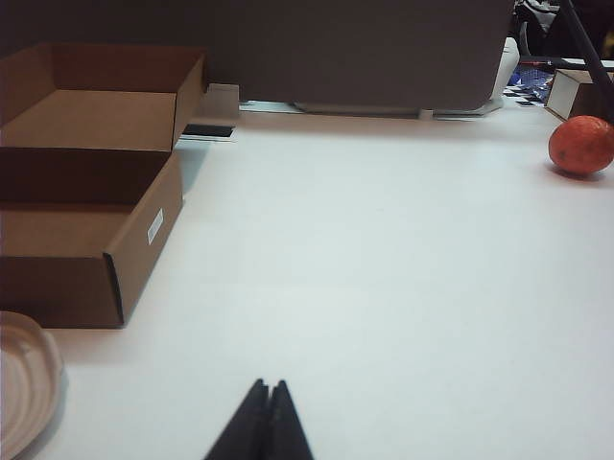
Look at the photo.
can u tell if the lid at (x=24, y=379) is left or right of gripper left
How far must the arm move sideways so the gripper is aligned with the box at (x=91, y=183)? No need to be exact. left 22 centimetres
Approach-axis distance from fingertips to the box at (x=91, y=183), please. No need to be exact. 34 centimetres
How far forward along the approach axis does the lid at (x=24, y=379) sit relative to the gripper's fingertips? No need to be exact. 11 centimetres
